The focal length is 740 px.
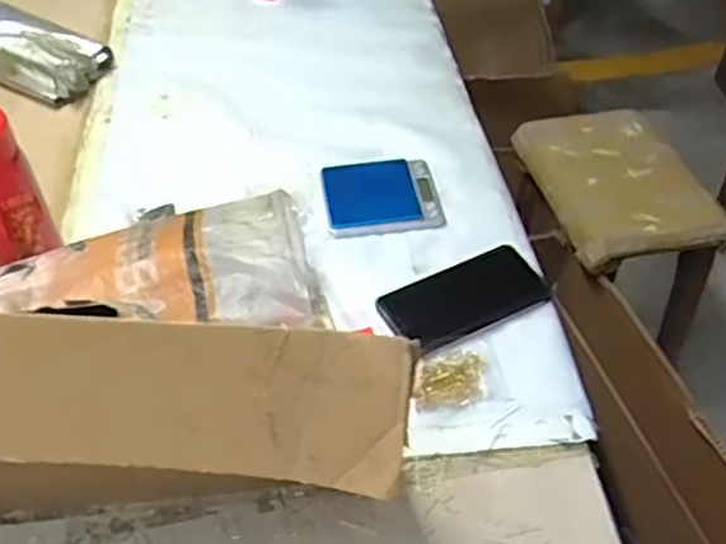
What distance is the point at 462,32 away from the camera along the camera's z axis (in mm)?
1893

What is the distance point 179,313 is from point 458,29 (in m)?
1.510

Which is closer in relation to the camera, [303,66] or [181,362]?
[181,362]

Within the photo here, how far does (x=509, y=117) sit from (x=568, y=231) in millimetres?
437

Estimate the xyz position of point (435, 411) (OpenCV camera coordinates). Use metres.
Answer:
(0.063, 0.121, 0.644)

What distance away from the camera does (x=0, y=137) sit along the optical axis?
2.161ft

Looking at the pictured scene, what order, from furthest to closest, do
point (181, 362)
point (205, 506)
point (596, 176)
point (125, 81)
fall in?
1. point (596, 176)
2. point (125, 81)
3. point (205, 506)
4. point (181, 362)

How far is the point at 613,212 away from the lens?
1.181 meters

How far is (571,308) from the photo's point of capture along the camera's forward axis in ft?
4.095

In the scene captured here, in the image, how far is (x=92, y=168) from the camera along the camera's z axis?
87.3 centimetres

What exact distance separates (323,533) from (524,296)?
1.047ft

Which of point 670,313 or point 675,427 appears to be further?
point 670,313

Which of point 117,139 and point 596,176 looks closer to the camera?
point 117,139

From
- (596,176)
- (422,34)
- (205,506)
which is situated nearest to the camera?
(205,506)

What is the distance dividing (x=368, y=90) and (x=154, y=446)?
70.2 centimetres

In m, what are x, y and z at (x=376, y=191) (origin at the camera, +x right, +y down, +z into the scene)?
(0.016, -0.091, 0.836)

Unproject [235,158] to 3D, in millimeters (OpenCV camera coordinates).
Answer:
(-155, -139, 898)

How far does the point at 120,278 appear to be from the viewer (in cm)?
60.1

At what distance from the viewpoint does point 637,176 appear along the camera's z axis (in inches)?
48.46

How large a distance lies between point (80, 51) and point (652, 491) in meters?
1.055

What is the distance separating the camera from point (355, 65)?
1064 mm

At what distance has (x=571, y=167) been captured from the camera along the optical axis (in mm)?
1263

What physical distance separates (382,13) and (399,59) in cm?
13.0
